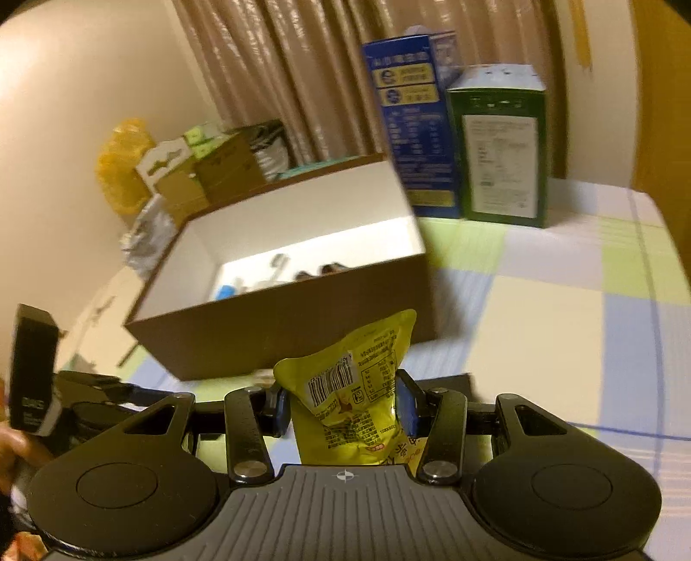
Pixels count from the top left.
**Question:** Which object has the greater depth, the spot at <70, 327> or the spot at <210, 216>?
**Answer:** the spot at <70, 327>

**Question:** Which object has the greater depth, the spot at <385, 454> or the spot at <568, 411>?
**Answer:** the spot at <568, 411>

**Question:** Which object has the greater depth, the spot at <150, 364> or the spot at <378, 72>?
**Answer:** the spot at <150, 364>

